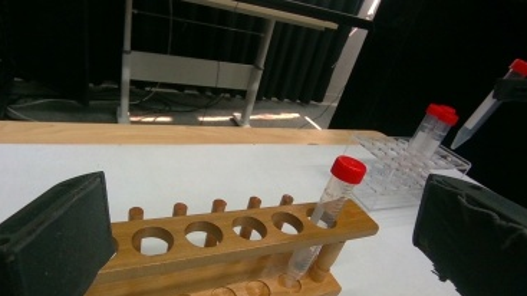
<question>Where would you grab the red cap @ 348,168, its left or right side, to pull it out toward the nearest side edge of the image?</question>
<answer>Right</answer>
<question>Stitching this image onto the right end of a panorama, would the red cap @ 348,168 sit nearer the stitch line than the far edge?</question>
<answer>No</answer>
